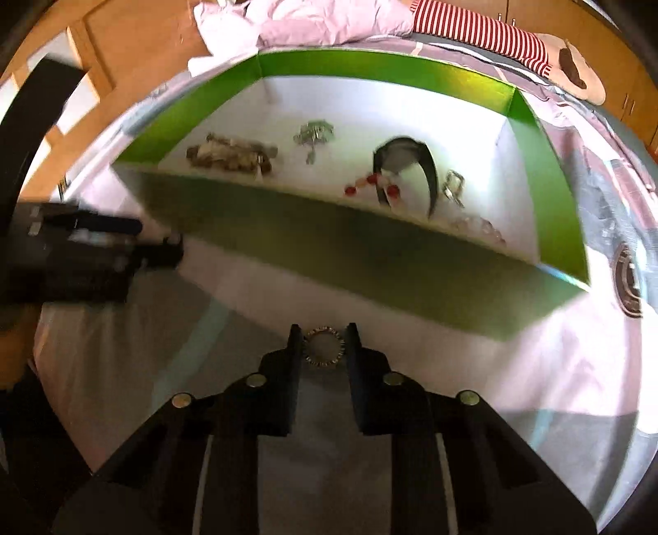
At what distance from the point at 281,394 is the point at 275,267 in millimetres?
88

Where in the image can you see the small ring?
(324, 346)

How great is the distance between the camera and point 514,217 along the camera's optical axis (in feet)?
0.437

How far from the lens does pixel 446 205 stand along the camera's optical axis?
15.8 cm

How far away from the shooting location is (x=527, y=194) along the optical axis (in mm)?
116

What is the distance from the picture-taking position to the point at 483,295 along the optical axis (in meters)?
0.083

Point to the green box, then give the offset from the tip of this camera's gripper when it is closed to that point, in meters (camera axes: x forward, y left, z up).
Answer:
(369, 264), offset (-0.030, -0.017, 0.038)

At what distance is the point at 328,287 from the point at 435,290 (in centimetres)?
6.1

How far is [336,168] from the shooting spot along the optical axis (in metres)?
0.185

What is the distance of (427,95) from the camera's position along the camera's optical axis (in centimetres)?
18.3

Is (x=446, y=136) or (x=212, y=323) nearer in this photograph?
(x=212, y=323)

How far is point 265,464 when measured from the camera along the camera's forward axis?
0.096 m

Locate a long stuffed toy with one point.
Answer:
[505, 38]

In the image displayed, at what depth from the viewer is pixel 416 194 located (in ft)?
0.541

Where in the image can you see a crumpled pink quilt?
[329,21]

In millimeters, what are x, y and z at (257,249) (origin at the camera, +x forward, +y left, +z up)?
(134, 37, 10)

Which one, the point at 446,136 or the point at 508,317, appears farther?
the point at 446,136

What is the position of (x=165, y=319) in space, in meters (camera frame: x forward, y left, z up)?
(0.139, 0.104, -0.034)

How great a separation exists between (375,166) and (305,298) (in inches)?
3.66

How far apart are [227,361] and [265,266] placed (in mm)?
61
